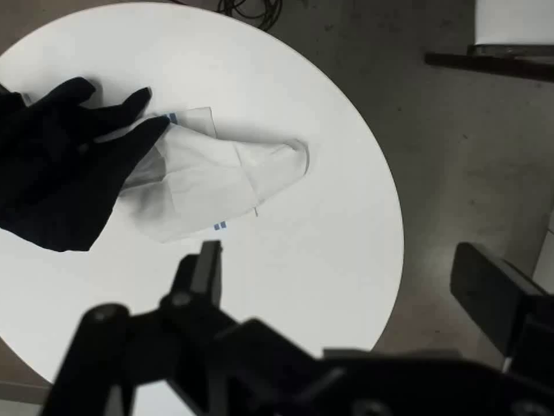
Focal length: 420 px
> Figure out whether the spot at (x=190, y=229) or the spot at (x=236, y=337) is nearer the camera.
The spot at (x=236, y=337)
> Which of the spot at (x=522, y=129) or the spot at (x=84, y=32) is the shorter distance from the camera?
The spot at (x=84, y=32)
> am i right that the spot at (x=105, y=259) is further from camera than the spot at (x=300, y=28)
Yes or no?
No
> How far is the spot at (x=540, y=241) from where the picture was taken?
151.5 centimeters
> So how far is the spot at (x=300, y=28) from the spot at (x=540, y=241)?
109.1 centimeters
